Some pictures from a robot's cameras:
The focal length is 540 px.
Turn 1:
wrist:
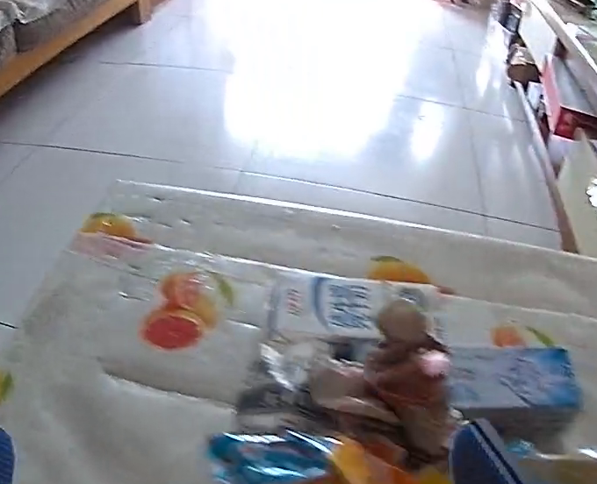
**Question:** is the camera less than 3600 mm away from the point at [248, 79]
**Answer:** Yep.

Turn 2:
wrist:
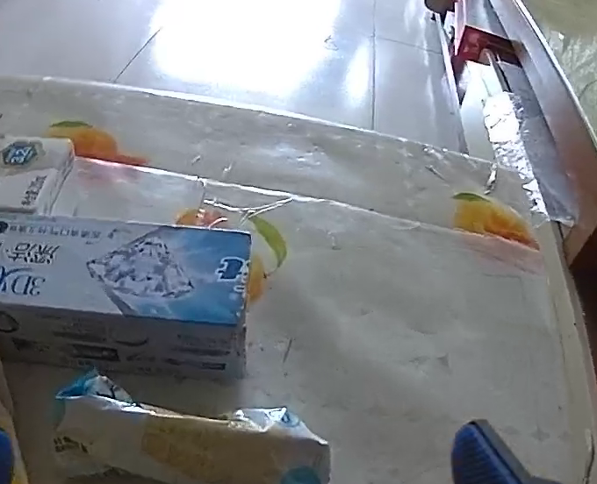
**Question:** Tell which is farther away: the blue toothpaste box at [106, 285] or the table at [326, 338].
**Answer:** The table.

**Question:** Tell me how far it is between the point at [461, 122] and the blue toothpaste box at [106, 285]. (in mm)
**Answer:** 1058 mm.

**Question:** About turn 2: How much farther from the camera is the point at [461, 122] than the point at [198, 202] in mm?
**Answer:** 842 mm.

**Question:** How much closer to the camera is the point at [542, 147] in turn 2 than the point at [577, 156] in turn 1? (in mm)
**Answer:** 373 mm.

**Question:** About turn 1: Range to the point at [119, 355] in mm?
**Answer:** 334 mm.

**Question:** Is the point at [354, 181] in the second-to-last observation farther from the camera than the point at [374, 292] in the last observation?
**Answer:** Yep.

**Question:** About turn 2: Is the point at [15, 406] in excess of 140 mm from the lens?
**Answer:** Yep.

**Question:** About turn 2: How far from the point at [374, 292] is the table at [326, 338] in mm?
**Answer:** 36 mm.

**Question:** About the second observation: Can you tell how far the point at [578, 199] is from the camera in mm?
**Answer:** 598 mm.

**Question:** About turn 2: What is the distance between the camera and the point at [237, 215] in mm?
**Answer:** 266 mm.

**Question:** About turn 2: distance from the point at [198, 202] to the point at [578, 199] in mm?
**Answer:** 515 mm.

